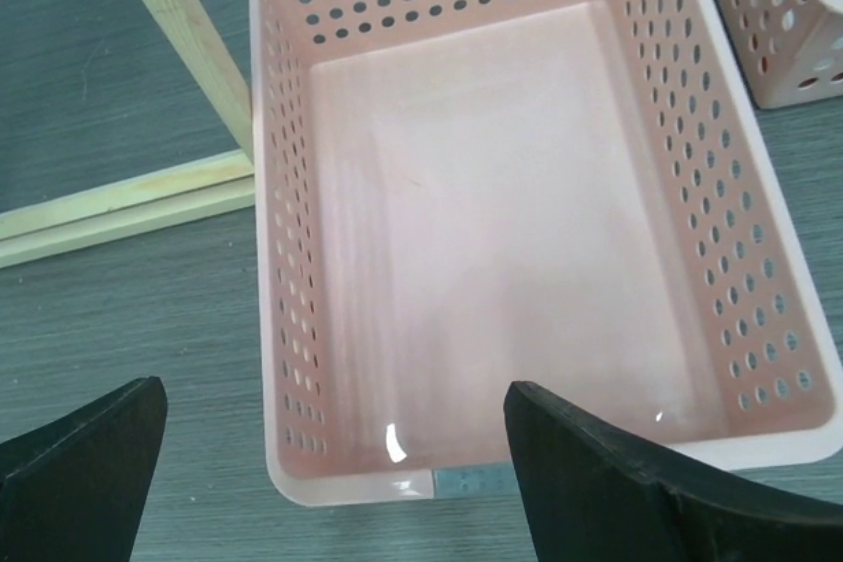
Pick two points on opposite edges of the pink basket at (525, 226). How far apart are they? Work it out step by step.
Actual size ≈ 21.0 cm
Opposite edges: (259, 246), (791, 225)
Apparent size = sqrt((791 - 259)^2 + (246 - 225)^2) = 532 px
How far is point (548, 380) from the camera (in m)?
0.30
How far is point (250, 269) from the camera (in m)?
0.36
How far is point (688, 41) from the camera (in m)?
0.27
